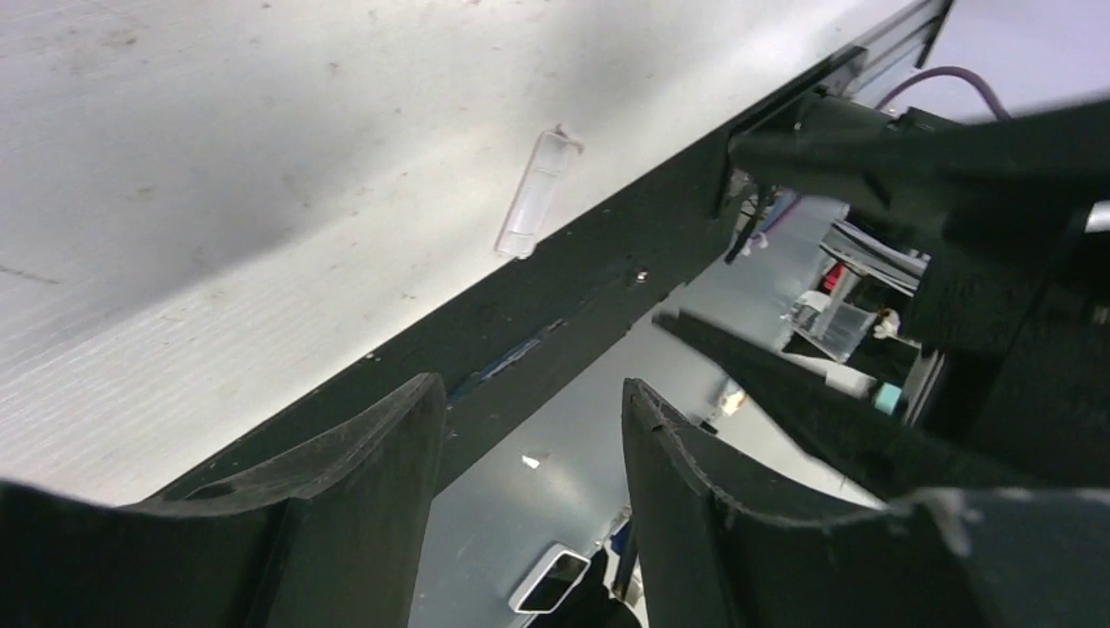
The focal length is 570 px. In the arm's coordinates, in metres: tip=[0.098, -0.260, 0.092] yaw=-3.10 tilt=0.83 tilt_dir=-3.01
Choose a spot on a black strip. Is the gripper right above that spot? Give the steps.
Black strip: pixel (589, 287)
Where the gripper would land: (352, 245)
Offset right in the image ≈ 0.128 m
Offset up in the image ≈ -0.106 m
Image right, in the arm's axes = (cos(yaw), sin(yaw)) = (cos(-3.10), sin(-3.10)) = (-0.999, -0.042)
Image up, in the arm's axes = (-sin(yaw), cos(yaw)) = (0.042, -0.999)
Move = offset right × image right + offset up × image up = 0.128 × (-0.999, -0.042) + (-0.106) × (0.042, -0.999) = (-0.132, 0.101) m
Goal = tip + move = (0.098, -0.260) + (-0.132, 0.101) = (-0.034, -0.159) m
Length of the move = √((-0.132)² + 0.101²) = 0.166 m
Lined up (within 0.02 m)? 0.166 ≥ 0.02, so no
